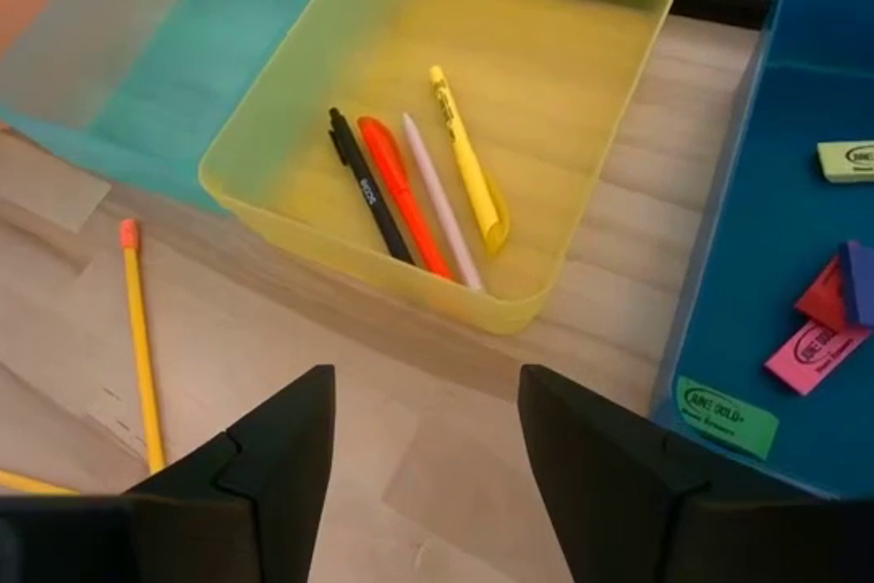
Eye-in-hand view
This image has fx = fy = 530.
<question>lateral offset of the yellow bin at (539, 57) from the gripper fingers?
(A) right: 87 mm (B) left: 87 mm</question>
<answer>(A) right: 87 mm</answer>
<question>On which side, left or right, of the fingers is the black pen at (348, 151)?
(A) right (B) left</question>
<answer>(B) left</answer>
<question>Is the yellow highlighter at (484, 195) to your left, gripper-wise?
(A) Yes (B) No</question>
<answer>(B) No</answer>
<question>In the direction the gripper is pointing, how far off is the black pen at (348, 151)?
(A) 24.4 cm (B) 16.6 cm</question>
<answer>(A) 24.4 cm</answer>
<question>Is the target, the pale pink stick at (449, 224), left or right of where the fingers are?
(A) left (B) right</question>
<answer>(B) right</answer>
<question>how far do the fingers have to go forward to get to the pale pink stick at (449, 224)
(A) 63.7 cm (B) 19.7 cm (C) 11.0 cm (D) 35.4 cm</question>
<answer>(B) 19.7 cm</answer>
